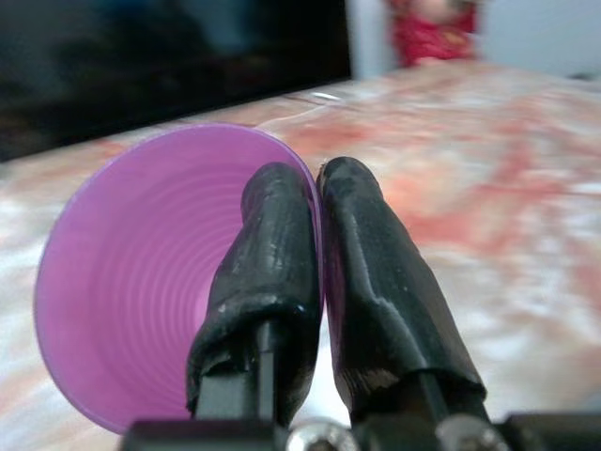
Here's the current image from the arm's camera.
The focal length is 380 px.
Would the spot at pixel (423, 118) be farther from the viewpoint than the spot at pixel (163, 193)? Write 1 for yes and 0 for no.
1
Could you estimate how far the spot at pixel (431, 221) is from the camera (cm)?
approx. 32.7 centimetres
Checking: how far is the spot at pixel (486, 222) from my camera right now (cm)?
approx. 31.5 centimetres
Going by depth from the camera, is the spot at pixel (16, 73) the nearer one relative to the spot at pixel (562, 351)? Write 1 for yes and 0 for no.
0
